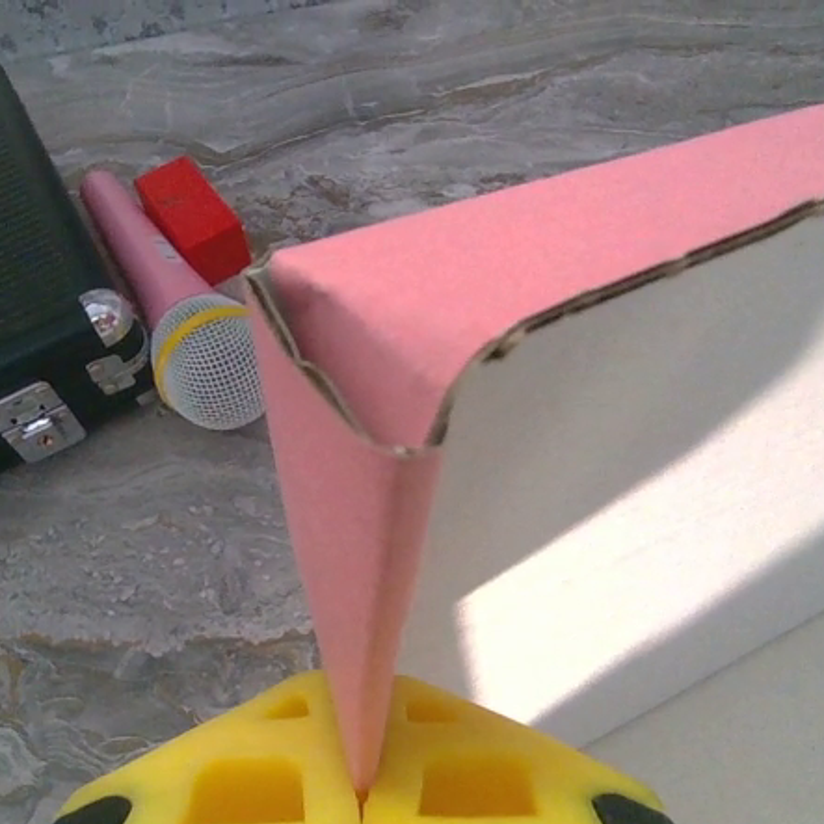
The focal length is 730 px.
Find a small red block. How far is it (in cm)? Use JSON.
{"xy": [190, 214], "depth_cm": 34.0}
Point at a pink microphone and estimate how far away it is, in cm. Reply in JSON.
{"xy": [196, 350], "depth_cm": 27.8}
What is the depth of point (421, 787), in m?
0.066
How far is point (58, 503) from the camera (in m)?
0.305
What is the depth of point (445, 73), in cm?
42.3
